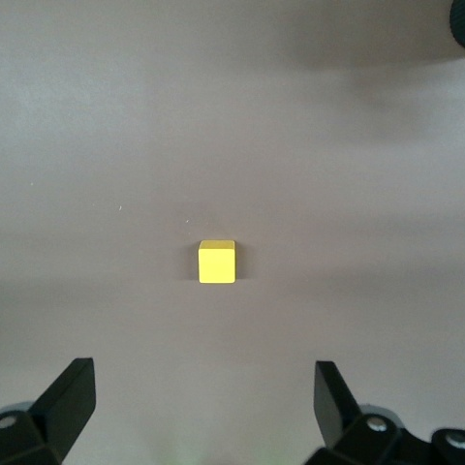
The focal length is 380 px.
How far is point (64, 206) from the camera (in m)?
0.546
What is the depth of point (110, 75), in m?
0.503
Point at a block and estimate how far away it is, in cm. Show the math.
Pixel: (218, 262)
Endpoints: (198, 261), (235, 261)
Apparent size = 235 - 198 = 37 px
True size ~ 5.1 cm
Distance from the camera = focal length * true size / apparent size = 380 * 5.1 / 37 = 52.4 cm
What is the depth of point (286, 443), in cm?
64.1
